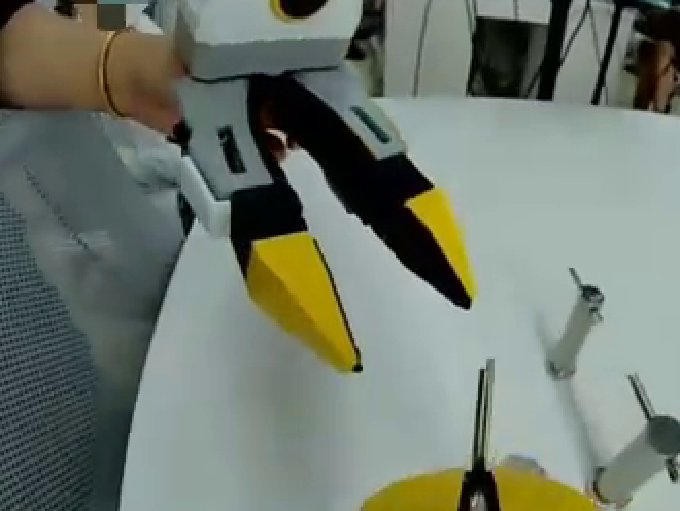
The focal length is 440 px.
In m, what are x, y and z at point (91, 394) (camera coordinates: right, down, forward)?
(-0.180, 0.090, 0.258)

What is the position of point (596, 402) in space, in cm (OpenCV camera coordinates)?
(14.0, 8.4, 20.3)

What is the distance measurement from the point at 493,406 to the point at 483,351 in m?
0.039

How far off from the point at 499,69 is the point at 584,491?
2.399 metres

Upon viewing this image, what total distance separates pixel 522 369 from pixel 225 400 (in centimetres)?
17.2

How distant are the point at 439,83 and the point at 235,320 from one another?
2010 mm

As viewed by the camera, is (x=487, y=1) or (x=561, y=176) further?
(x=487, y=1)

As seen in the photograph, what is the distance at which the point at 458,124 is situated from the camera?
0.478m

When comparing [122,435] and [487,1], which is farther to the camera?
[487,1]

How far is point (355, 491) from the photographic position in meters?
0.188

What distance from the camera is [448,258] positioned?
0.511ft

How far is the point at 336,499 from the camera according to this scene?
18.6cm

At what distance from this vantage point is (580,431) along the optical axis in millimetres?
192

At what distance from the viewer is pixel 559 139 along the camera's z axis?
444 mm

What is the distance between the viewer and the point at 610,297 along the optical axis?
26.0 centimetres

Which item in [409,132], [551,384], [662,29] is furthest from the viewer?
[662,29]

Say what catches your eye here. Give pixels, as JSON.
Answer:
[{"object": "cotter pin", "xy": [485, 406]}]

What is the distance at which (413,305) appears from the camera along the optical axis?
27.4cm
